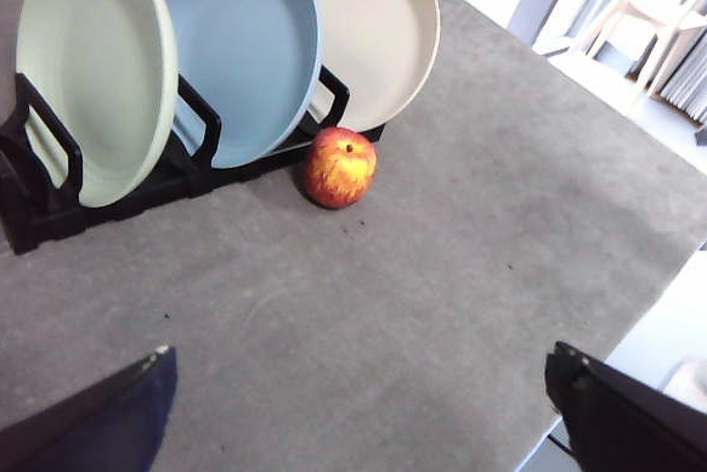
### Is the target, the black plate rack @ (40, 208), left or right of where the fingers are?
left

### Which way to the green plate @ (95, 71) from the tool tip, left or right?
left

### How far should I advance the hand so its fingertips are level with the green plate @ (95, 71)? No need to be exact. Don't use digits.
thirty-seven centimetres

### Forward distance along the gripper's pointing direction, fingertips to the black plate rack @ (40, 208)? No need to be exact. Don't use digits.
thirty centimetres

